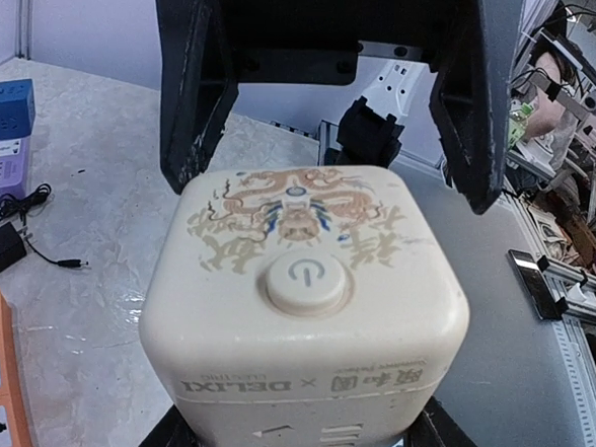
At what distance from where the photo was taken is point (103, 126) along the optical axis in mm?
491

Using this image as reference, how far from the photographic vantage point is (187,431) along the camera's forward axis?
0.075m

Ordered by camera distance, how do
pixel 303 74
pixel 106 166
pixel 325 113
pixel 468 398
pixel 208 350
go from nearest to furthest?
pixel 208 350, pixel 303 74, pixel 468 398, pixel 106 166, pixel 325 113

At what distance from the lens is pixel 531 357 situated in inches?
17.58

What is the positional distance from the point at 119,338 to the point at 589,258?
3.327 meters

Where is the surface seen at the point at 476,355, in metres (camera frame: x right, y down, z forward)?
(0.240, 0.176, 0.418)

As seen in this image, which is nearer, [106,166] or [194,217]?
[194,217]

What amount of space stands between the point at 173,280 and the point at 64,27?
84.6 centimetres

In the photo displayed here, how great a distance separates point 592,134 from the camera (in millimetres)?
3170

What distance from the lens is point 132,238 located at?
0.371 meters

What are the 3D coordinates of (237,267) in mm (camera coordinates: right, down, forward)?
(-10, 7, 60)

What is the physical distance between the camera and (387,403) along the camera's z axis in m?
0.063

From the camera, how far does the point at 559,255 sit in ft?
7.118

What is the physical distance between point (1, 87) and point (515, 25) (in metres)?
0.538

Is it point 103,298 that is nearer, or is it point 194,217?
point 194,217

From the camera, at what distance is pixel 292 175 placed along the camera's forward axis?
0.079m

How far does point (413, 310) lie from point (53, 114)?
619mm

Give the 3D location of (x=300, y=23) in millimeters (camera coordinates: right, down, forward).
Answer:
(1, -75, 121)

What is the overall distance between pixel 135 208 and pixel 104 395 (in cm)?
22.8

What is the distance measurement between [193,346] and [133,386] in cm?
27.5

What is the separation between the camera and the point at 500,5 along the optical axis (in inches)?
3.21

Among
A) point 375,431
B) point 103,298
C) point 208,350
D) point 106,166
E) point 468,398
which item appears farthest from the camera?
point 106,166

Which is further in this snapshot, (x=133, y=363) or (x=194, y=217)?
(x=133, y=363)
